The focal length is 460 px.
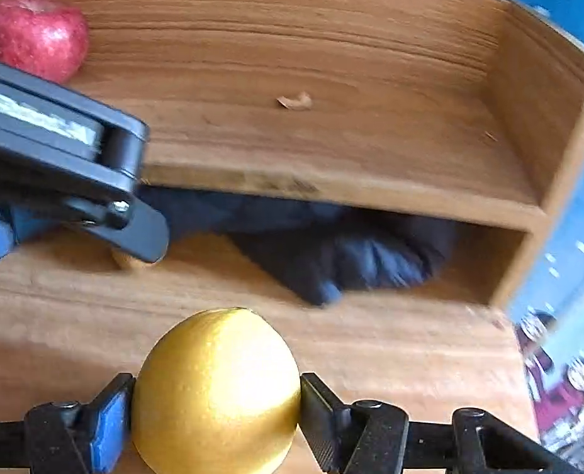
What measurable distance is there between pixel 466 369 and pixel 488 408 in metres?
0.022

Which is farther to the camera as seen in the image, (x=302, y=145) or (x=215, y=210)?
(x=215, y=210)

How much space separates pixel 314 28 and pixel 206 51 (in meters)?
0.064

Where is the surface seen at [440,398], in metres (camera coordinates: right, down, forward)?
(0.068, 0.070, 0.195)

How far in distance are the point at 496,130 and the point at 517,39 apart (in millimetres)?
53

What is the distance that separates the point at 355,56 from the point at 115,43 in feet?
0.465

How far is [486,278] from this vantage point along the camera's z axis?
9.19 inches

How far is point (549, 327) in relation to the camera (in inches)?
14.55

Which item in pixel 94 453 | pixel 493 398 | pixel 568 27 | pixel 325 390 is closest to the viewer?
pixel 94 453

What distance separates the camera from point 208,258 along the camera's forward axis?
0.794 feet

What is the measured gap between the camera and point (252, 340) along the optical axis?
0.123 m

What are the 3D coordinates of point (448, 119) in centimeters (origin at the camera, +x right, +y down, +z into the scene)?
(8.5, -6.3, 23.8)

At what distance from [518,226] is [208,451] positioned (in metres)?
0.165

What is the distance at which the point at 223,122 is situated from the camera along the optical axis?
8.42 inches

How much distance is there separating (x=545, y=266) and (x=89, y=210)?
0.340 m

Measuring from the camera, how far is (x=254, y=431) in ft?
0.370

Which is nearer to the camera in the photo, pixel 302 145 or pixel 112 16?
pixel 302 145

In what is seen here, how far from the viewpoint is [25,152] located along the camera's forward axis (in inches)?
3.26

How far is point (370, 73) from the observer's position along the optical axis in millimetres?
261

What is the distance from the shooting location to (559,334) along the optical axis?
36.4cm

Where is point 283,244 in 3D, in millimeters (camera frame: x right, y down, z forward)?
(-4, 3, 229)

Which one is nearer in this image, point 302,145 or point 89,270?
point 302,145

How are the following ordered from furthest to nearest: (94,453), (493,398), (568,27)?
1. (568,27)
2. (493,398)
3. (94,453)
